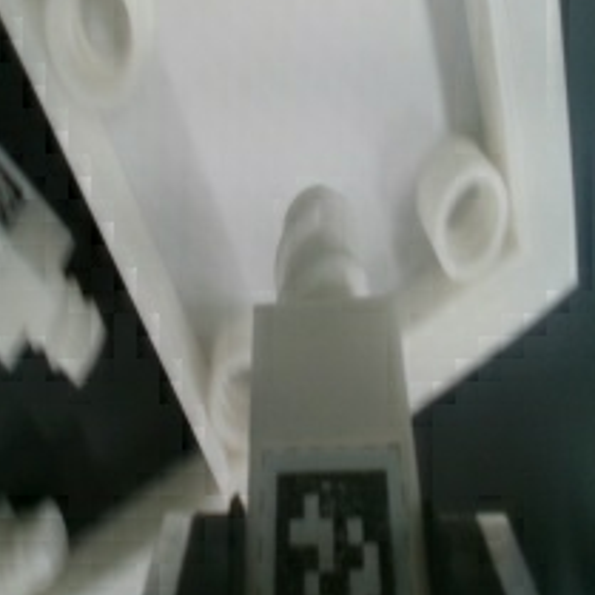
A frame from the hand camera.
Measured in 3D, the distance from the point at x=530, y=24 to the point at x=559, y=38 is 1.4 cm.
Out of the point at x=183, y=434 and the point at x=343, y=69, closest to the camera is the point at x=343, y=69.
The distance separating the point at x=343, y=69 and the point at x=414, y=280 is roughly 7.4 cm.
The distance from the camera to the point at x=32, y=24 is 15.5 cm.
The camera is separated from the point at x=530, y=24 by 17.9 cm.
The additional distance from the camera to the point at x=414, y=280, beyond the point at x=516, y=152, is 3.9 cm.
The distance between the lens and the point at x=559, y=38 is 18.2 cm.
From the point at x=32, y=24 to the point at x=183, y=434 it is 13.8 cm.
